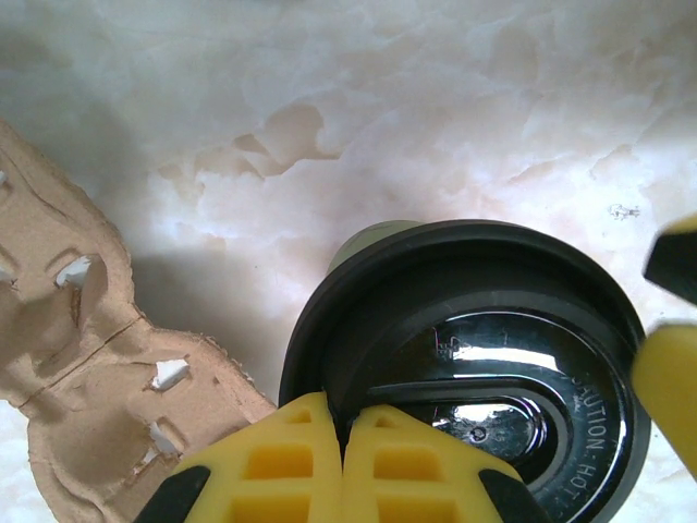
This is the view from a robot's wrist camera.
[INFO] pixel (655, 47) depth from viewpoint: 186 millimeters
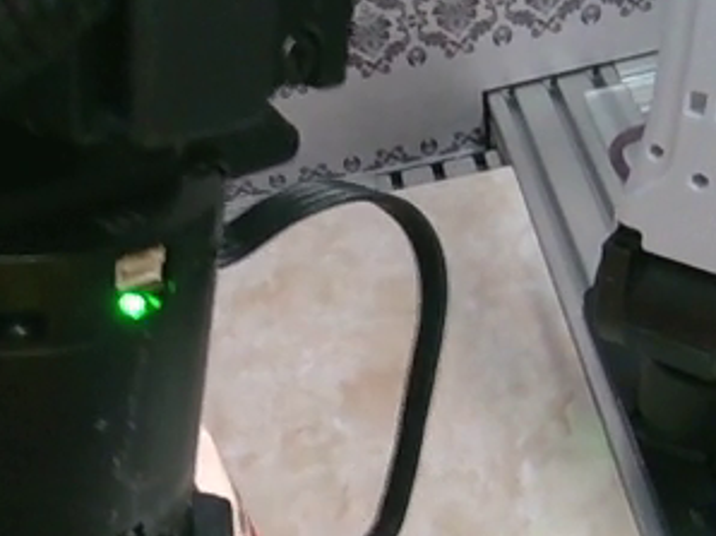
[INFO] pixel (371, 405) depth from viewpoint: 539 millimeters
